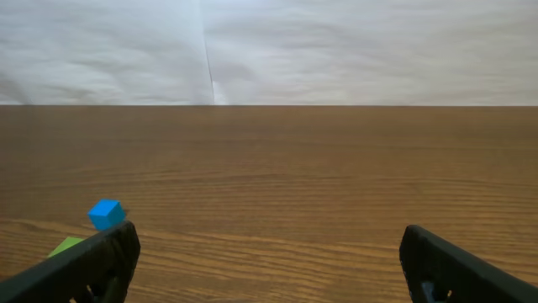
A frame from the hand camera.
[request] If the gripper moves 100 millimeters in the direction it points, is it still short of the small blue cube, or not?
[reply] Yep.
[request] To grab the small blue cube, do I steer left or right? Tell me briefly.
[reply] From what I can see, left.
